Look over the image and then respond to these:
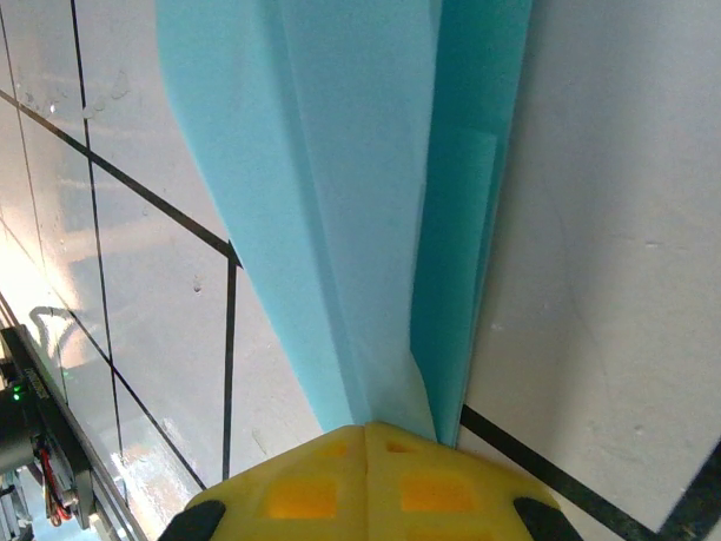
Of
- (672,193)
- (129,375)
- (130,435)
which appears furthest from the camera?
(130,435)

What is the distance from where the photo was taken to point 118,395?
0.22 metres

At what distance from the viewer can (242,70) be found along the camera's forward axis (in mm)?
95

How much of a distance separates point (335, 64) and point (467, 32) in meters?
0.02

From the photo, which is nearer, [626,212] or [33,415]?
[626,212]

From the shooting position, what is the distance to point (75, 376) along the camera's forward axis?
0.28m

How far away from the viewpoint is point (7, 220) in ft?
1.05

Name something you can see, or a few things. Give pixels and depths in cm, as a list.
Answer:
- paper plane (368, 204): 7.9 cm

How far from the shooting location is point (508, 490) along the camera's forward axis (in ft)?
0.21

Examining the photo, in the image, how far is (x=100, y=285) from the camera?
201mm

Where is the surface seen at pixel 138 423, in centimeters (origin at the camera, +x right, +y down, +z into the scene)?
(-10.1, 6.9, 20.7)

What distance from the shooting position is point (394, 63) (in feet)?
0.23

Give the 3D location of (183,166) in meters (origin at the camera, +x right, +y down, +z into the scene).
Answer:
(-0.048, -0.028, 0.124)

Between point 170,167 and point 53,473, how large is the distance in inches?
14.40

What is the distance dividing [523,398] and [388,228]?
0.110 feet

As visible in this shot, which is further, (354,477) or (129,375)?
(129,375)

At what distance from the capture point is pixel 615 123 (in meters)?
0.05

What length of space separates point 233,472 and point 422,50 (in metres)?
0.13
